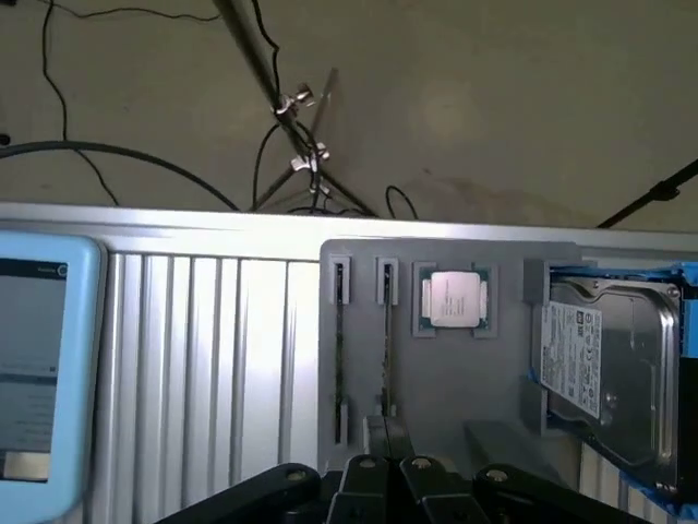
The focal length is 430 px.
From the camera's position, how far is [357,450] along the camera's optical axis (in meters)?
0.34

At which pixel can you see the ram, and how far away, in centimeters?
[387,345], 33.4 centimeters

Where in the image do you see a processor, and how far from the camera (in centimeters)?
(449, 298), 32.5 centimeters

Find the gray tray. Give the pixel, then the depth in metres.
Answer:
(459, 381), 0.339 metres

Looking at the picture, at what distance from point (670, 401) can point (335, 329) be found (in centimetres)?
20.3

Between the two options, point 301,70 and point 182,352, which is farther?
point 301,70

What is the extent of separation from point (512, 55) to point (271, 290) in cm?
117.0

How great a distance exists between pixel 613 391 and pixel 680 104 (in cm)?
135.6

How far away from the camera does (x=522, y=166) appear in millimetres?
1191

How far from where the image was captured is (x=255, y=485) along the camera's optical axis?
0.10 meters

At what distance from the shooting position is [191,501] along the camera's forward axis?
0.35 m

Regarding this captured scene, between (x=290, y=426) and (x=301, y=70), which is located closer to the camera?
(x=290, y=426)

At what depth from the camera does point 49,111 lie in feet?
3.91

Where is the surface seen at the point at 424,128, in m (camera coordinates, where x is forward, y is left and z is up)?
(1.192, -0.213, 0.386)

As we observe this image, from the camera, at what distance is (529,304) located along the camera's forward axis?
338 millimetres

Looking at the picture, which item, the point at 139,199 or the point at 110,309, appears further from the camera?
the point at 139,199

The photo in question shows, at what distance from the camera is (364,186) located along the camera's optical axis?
1.19 m

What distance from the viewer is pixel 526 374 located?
339 mm

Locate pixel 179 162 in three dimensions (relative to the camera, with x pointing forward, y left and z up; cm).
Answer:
(118.4, 46.7, 29.0)

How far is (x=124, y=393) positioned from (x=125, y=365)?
0.02 metres
